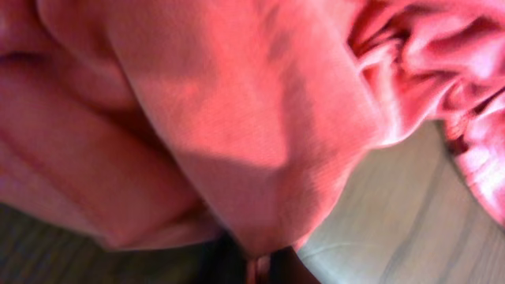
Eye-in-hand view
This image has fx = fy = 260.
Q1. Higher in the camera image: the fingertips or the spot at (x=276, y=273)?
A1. The fingertips.

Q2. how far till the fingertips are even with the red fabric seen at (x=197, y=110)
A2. Around 8 mm.

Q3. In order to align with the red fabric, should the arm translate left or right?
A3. Left.

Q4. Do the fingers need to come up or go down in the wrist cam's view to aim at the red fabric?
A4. Up.

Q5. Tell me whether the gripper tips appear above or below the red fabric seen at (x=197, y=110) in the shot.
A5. Below.

